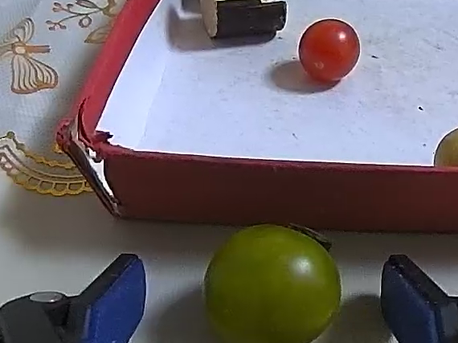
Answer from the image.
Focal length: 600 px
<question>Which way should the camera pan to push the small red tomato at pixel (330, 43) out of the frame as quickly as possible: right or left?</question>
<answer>left</answer>
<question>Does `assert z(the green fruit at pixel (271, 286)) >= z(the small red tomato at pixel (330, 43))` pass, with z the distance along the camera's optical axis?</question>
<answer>no</answer>
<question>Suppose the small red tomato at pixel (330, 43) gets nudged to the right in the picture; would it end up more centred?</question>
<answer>no</answer>
